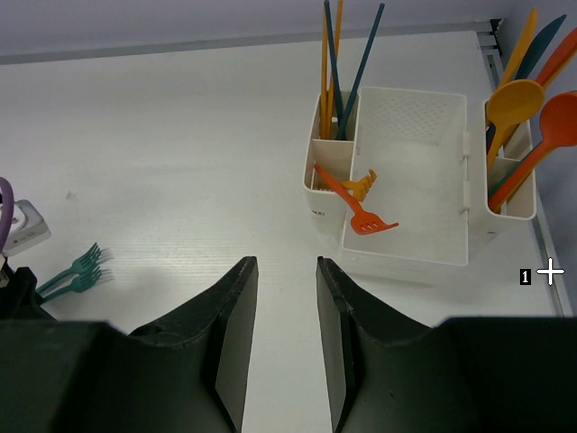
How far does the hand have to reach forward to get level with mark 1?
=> Approx. 5.8 inches
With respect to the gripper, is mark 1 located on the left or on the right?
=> Right
